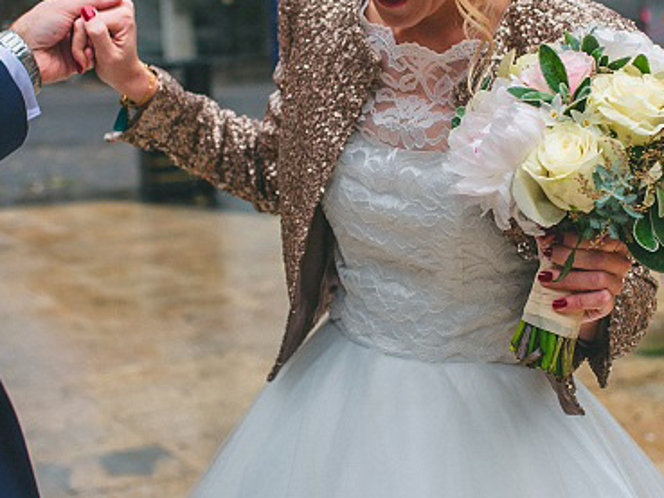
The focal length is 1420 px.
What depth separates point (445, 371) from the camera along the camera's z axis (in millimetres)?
2355

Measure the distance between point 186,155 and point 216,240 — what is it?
319 inches

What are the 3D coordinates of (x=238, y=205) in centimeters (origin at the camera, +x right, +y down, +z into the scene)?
(-85, -39, 1296)

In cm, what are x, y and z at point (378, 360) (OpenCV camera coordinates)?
(8, 19, 241)

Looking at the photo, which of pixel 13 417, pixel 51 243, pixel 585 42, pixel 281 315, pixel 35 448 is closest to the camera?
pixel 13 417

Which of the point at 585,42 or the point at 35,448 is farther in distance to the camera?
the point at 35,448

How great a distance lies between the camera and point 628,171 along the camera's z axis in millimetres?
2020

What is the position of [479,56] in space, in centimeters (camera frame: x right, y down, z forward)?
(25, -32, 238)

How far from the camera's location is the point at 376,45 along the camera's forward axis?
2.51 m

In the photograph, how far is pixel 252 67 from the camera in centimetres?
4298

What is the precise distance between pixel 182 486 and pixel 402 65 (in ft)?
9.94

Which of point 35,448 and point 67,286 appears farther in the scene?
point 67,286

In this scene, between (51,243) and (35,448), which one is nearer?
(35,448)

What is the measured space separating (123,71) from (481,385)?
0.83 m

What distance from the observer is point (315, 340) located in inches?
103

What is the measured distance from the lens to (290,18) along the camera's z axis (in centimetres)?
264

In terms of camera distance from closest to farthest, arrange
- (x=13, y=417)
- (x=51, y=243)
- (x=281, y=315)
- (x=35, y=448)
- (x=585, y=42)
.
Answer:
(x=13, y=417) < (x=585, y=42) < (x=35, y=448) < (x=281, y=315) < (x=51, y=243)

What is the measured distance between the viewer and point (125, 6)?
8.19 ft

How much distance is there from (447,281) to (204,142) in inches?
24.4

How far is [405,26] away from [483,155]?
39 centimetres

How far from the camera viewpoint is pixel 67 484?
529 cm

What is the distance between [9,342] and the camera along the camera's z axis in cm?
766

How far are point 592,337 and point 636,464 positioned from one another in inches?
9.5
